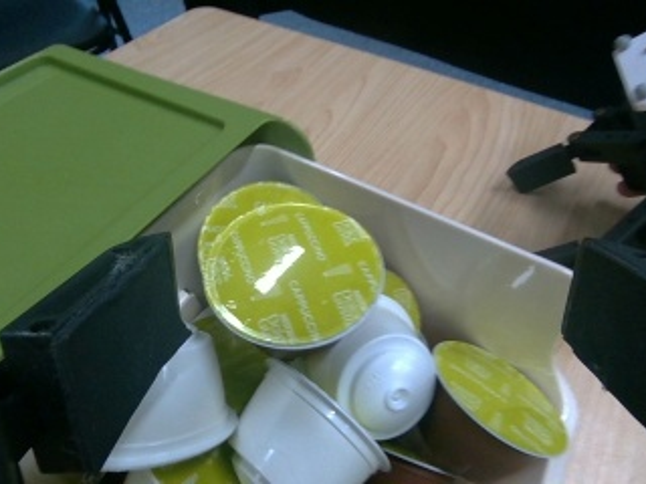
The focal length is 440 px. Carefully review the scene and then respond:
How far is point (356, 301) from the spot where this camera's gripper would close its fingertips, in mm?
14

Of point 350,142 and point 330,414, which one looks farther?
point 350,142

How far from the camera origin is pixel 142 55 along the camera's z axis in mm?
447

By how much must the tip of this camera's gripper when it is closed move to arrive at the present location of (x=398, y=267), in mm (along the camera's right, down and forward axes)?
(18, 3, 59)

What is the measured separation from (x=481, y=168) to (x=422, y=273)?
0.194 metres

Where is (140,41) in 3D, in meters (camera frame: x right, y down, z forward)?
(-0.194, -0.214, 0.465)

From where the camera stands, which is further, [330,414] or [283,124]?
[283,124]

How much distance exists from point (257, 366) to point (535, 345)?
10.3cm

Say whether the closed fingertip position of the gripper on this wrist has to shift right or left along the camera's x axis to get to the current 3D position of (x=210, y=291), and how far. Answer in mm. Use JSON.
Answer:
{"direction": "left", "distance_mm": 43}

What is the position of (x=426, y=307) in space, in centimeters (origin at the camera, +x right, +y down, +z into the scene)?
(4.2, 2.7, 17.7)

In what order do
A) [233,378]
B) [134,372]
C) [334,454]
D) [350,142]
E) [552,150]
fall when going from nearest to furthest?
[134,372], [334,454], [233,378], [552,150], [350,142]

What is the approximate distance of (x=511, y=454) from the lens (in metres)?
0.136

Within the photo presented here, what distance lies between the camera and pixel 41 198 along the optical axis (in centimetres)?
14.2

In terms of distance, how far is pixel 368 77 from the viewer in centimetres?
41.0

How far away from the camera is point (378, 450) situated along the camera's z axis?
128mm

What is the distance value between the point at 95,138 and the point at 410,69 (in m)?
0.332

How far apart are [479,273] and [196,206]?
103mm

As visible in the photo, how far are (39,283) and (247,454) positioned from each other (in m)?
0.075

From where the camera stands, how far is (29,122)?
0.559 feet

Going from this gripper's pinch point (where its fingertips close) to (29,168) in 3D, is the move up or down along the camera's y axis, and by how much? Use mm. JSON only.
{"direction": "up", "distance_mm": 32}

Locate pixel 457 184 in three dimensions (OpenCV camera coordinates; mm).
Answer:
(98, -42, 318)

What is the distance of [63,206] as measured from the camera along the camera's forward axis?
0.139m

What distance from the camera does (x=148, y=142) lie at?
0.522 ft

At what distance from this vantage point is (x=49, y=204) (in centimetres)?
14.0

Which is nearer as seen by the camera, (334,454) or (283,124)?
(334,454)

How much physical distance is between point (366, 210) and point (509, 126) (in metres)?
0.258

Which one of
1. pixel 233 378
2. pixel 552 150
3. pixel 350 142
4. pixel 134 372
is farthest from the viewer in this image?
pixel 350 142
